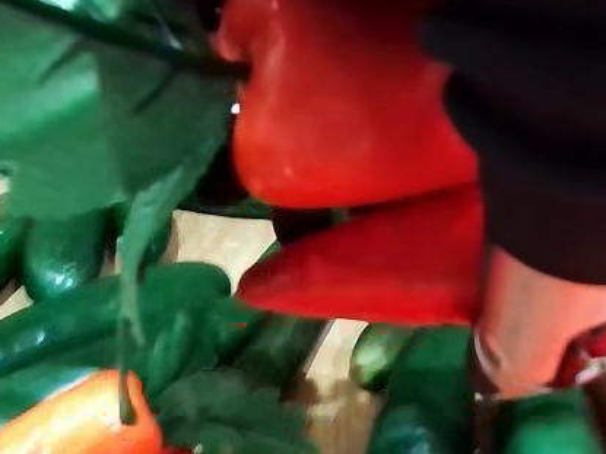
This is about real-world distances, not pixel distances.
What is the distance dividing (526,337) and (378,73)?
56 millimetres

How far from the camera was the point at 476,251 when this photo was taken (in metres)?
0.082

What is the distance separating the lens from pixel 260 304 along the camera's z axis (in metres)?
0.105

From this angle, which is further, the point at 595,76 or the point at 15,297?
the point at 15,297

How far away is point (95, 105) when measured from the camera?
0.242 ft

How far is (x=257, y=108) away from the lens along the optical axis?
0.076 meters

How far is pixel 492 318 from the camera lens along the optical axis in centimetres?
8.4

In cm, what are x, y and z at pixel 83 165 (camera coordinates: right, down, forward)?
(-3.7, -1.1, 8.1)

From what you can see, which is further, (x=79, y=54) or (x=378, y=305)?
(x=378, y=305)

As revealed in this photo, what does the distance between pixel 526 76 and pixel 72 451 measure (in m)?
0.138

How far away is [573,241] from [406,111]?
0.032 m

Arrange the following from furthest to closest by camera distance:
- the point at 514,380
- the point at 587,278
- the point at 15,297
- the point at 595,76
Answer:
the point at 15,297, the point at 514,380, the point at 587,278, the point at 595,76

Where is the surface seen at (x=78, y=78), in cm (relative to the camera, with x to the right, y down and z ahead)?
(-3.3, -2.2, 7.0)

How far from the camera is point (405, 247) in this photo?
88 millimetres

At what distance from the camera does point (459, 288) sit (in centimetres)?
8.6

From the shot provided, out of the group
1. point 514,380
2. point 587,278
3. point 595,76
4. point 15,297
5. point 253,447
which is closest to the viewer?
point 595,76

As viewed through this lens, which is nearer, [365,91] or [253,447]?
[365,91]

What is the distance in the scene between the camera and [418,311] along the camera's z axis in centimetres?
9.1

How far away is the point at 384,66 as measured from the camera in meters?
0.070

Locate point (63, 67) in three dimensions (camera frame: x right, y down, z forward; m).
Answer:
(-0.035, -0.023, 0.069)

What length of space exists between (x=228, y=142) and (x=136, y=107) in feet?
0.053

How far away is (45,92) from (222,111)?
26mm
